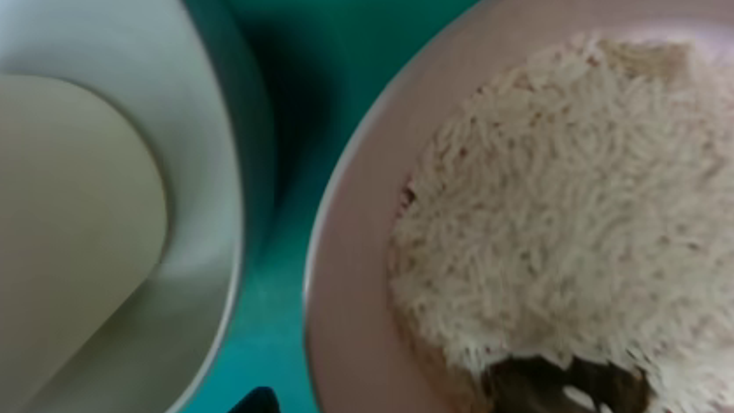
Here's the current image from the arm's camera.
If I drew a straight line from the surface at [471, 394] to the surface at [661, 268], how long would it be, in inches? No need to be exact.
2 inches.
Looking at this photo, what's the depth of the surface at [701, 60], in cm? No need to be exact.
11 centimeters.
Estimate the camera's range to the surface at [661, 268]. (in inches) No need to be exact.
5 inches.
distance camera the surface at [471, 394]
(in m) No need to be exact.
0.13 meters.
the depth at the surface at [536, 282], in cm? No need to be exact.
13 centimeters.
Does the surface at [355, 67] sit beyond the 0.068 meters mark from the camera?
Yes.
